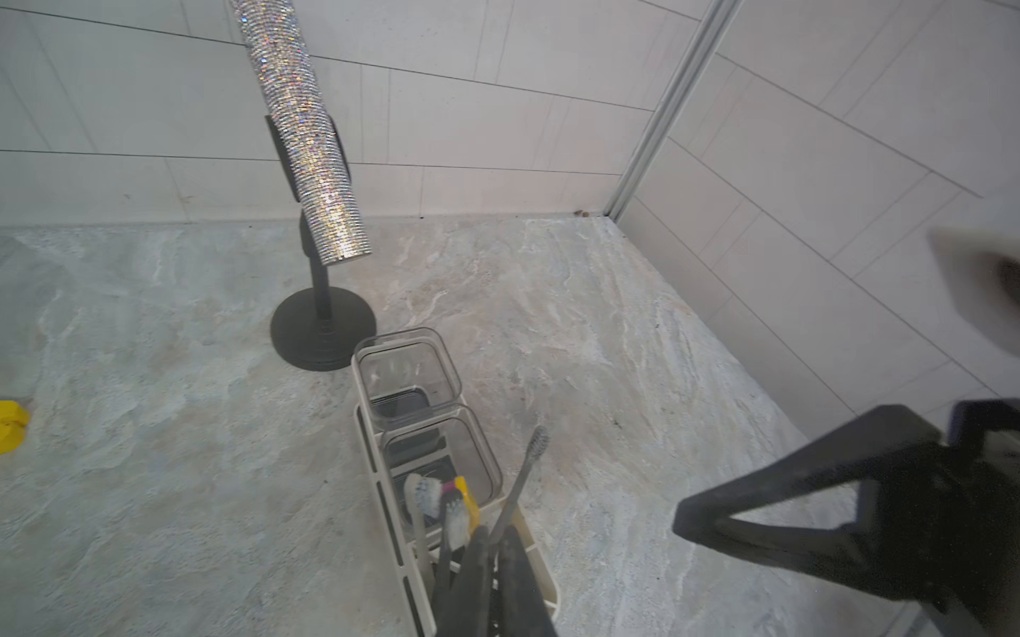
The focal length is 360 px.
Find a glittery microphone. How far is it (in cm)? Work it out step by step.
Pixel: (278, 51)
Endpoints: (279, 134), (329, 117)
Size in the image = sqrt((329 - 279)^2 + (134 - 117)^2) = 53 px
Actual size: about 3.4 cm
Distance from the camera = focal length * actual size / size in the image = 360 * 3.4 / 53 = 23.1 cm
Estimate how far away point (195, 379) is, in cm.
34.8
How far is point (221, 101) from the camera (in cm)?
40.9
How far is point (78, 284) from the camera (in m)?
0.373
